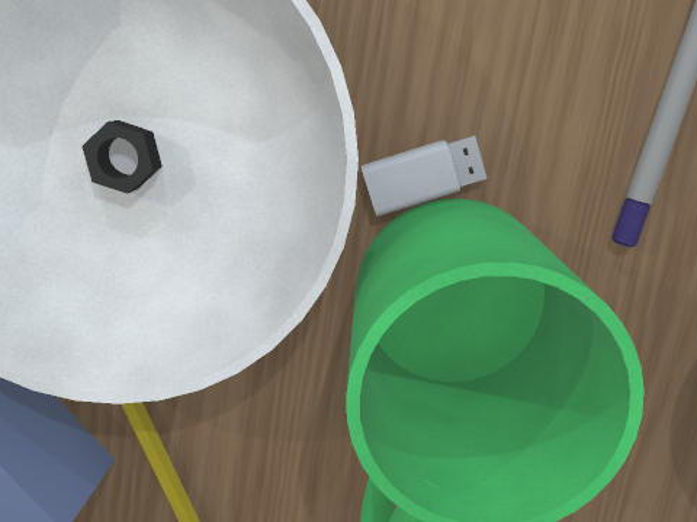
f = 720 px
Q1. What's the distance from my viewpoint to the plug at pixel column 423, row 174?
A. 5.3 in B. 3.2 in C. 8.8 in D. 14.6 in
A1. C

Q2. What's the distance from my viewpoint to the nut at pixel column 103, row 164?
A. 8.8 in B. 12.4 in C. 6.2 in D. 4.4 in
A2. A

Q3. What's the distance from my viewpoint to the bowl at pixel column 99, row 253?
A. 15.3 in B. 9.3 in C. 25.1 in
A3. B

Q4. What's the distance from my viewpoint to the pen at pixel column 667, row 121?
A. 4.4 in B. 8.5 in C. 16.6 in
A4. B

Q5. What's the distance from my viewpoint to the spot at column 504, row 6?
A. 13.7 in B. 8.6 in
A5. B

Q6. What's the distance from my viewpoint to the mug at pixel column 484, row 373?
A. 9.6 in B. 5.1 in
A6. A

